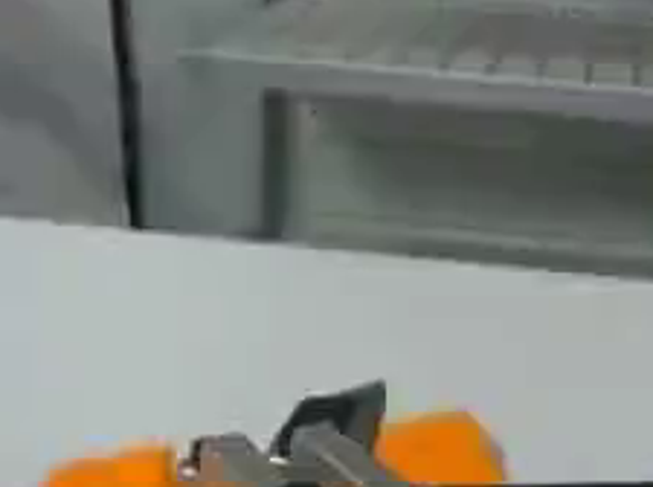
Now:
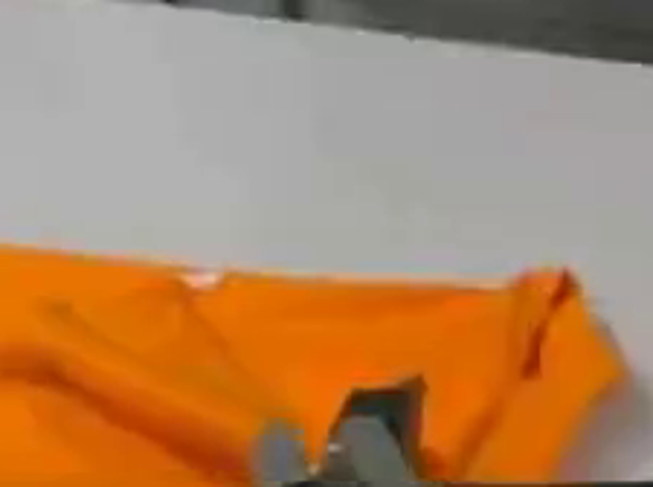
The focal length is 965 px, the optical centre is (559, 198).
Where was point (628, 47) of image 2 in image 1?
[650, 182]
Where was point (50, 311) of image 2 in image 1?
out of view
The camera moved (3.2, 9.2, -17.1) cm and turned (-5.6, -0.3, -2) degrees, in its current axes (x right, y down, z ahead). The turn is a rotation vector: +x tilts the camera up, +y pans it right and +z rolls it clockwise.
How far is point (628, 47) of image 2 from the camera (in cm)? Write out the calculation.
Same point in image 1: (650, 182)
Lens distortion: small
Corrected for the turn = (650, 182) rotated by (5.6, 0.3, 2) degrees = (658, 90)
Parallax in y = 90 - 47 = 43 px
Pixels from centre = 90 - 198 = -108 px
Depth = (focal length × move down - pixels from centre × move ahead) / parallax = (965 × 9.2 - (-108) × (-17.1)) / 43 = (8878 - 1846.8) / 43 = 7031.2 / 43 = 163.5 cm
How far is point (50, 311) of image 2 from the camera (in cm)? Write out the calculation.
Same point in image 1: out of view, so can't triangulate
Estimated depth ≈ 33.3 cm
